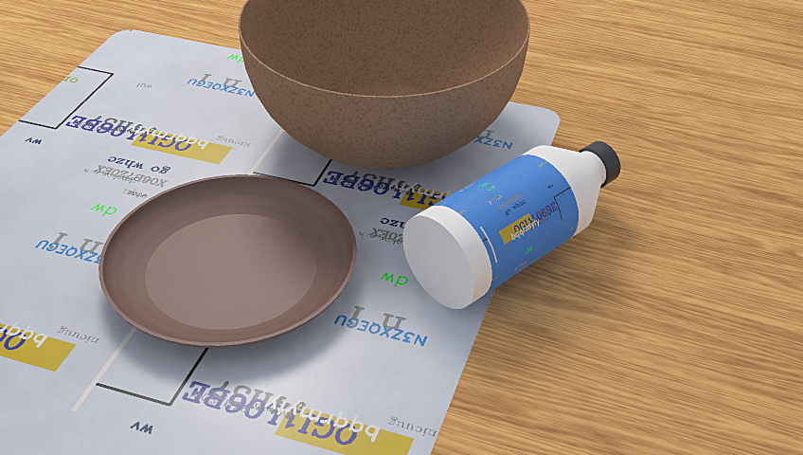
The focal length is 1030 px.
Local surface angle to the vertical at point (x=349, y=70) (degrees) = 50
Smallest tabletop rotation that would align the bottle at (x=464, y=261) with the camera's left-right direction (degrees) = 42
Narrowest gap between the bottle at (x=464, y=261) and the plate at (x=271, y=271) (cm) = 3.1
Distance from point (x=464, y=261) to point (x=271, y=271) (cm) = 13.6
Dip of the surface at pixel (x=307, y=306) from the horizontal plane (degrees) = 21
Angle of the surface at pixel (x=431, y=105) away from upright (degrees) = 1
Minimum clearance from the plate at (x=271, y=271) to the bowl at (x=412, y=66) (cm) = 2.7
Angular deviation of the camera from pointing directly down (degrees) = 50
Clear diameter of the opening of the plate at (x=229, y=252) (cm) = 15.9
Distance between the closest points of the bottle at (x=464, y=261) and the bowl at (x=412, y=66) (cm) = 3.7
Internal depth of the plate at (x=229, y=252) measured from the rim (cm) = 1.4
